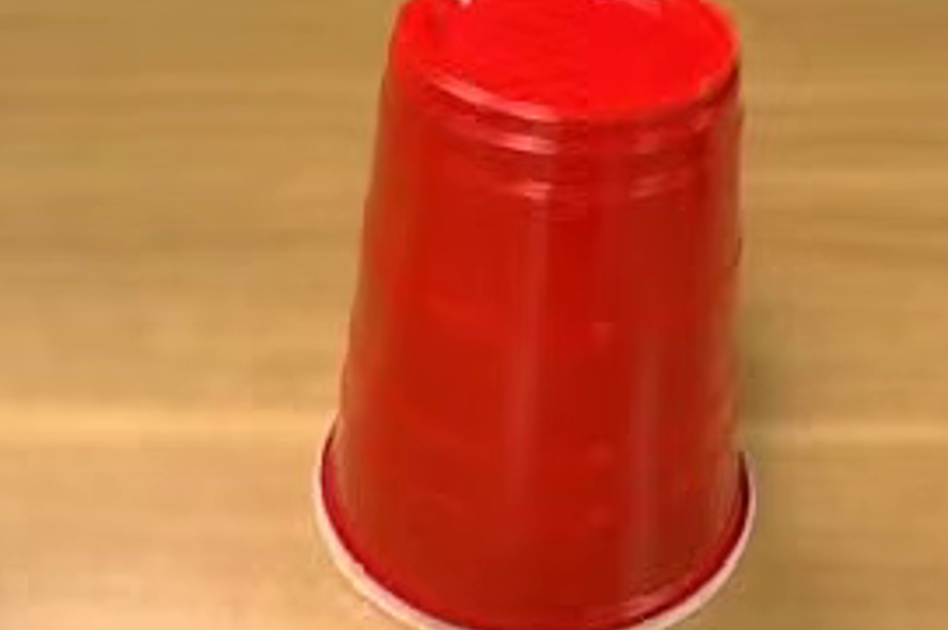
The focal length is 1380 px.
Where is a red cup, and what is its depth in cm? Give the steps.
Pixel: (536, 488)
Opposite edges: (355, 304), (732, 304)
Size in the image = 732 - 355 = 377 px
True size ≈ 7.1 cm
Distance = focal length · true size / size in the image = 1380 · 7.1 / 377 = 26.0 cm
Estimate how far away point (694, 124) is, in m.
0.232
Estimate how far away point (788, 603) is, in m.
0.283
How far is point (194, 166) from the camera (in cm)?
39.7
